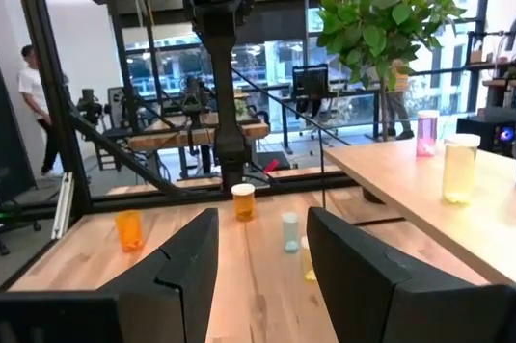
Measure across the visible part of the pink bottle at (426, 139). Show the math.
Real size: about 6.4 cm
Edge pixels: (426, 156), (428, 110)
Size in pixels = sqrt((428 - 426)^2 + (156 - 110)^2) = 46 px
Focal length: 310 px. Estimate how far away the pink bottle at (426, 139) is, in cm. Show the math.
Depth = focal length * real size / size in pixels = 310 * 6.4 / 46 = 43.1 cm
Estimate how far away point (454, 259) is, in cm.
44.5
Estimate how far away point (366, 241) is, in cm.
7.8
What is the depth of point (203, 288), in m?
0.08
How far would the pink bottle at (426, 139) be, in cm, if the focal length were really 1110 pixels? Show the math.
Depth = focal length * real size / size in pixels = 1110 * 6.4 / 46 = 154.4 cm
